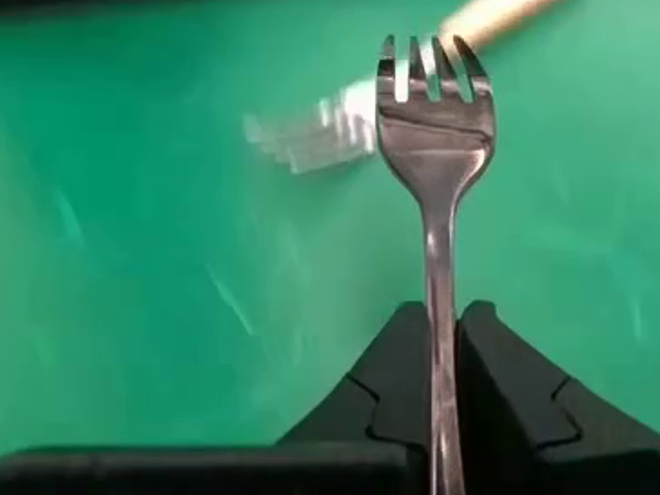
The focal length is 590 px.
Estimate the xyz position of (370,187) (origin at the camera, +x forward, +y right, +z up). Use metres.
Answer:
(0.189, 0.014, 0.019)

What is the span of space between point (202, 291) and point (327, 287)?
3.5 centimetres

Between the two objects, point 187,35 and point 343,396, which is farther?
point 187,35

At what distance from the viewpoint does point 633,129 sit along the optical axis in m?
0.203

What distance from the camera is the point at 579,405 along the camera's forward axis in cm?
6.6

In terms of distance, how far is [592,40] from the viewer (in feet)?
0.770

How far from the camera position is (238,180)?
0.193 meters

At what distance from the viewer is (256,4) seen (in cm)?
25.2

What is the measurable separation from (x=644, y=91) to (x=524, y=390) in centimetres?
19.3

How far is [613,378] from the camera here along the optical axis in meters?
0.150

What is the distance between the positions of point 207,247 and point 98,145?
0.196ft

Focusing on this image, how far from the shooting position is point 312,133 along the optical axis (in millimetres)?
204

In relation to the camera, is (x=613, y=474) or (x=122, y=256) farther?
(x=122, y=256)

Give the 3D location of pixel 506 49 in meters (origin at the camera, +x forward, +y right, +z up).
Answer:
(0.233, 0.073, 0.081)

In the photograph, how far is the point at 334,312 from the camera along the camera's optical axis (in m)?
0.163

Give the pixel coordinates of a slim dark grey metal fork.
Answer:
(432,145)

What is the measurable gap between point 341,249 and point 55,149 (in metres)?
0.104

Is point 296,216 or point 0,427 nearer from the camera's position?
point 0,427
